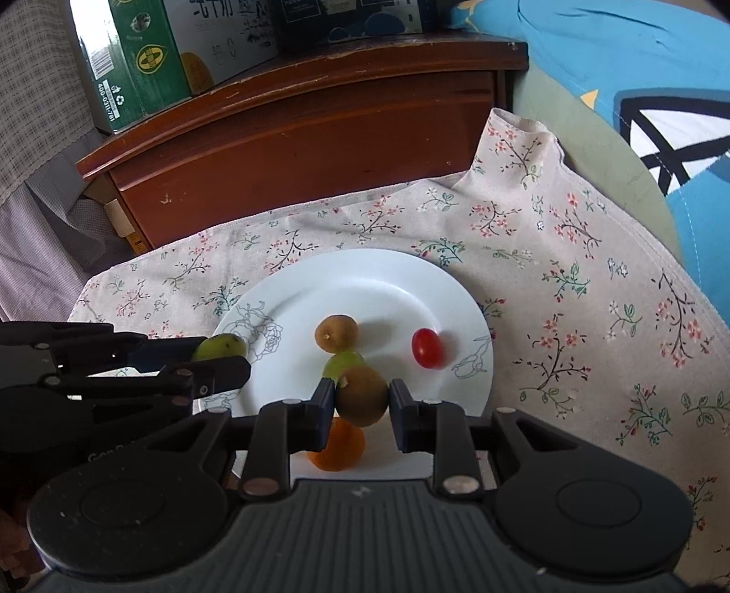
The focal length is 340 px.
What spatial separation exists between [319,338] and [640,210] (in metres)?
0.229

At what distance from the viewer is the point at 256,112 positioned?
27.3cm

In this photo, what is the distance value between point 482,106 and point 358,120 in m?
0.126

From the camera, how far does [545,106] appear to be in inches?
9.03

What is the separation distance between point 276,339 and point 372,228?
0.483 feet

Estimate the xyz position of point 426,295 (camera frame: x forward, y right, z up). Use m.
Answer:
(0.249, 0.049, 0.009)

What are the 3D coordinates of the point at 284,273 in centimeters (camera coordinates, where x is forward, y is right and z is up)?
(28.8, -6.6, 2.9)

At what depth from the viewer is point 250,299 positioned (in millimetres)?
275

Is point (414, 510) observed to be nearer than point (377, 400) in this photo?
Yes

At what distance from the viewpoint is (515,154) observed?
0.853 feet

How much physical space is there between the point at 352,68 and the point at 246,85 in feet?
0.310

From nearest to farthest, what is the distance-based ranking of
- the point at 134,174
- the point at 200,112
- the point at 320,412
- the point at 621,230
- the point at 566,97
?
the point at 320,412, the point at 621,230, the point at 566,97, the point at 200,112, the point at 134,174

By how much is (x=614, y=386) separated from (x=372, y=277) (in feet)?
0.665

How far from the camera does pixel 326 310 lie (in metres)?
0.264

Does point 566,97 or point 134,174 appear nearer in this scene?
point 566,97

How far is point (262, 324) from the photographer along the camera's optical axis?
10.35 inches

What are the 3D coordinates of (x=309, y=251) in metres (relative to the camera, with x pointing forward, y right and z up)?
(0.314, -0.048, 0.053)

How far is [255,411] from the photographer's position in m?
0.214

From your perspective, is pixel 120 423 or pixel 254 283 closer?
pixel 120 423

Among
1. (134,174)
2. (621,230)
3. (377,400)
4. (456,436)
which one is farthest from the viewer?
(134,174)

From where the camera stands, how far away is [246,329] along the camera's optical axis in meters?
0.258

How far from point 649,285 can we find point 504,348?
11.0 centimetres

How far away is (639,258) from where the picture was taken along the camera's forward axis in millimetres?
154
